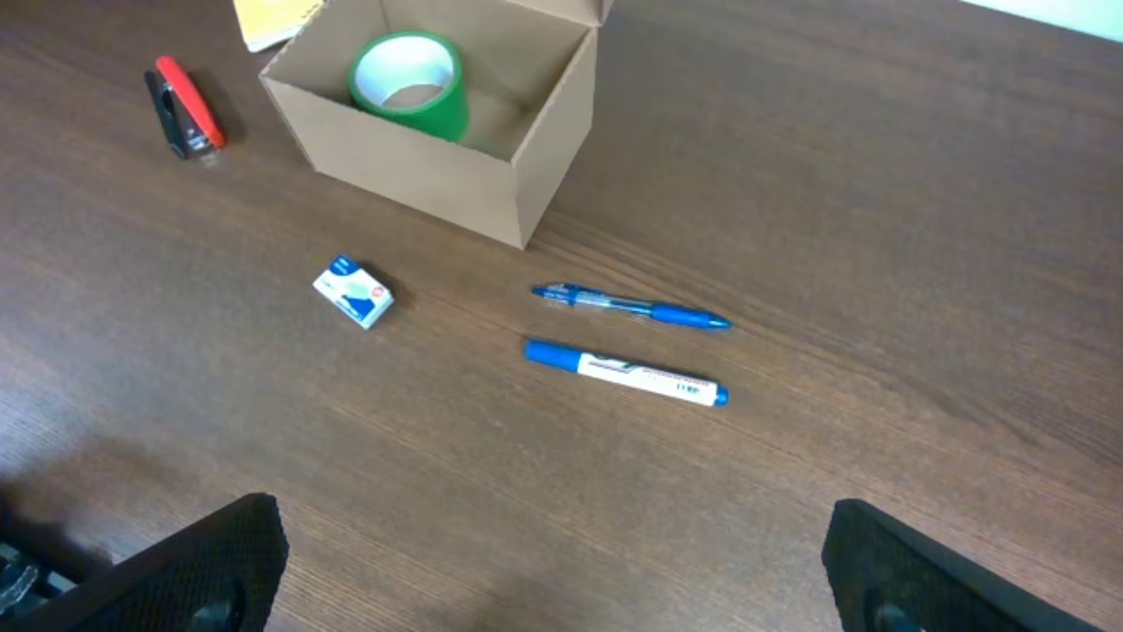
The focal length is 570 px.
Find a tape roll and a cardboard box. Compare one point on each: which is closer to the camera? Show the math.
Tape roll: pixel (411, 58), depth ~ 47.2 cm
Cardboard box: pixel (481, 183), depth ~ 37.5 cm
Comparison: 37.5 < 47.2
Answer: cardboard box
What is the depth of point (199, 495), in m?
0.368
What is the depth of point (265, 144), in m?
0.485
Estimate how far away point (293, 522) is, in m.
0.360
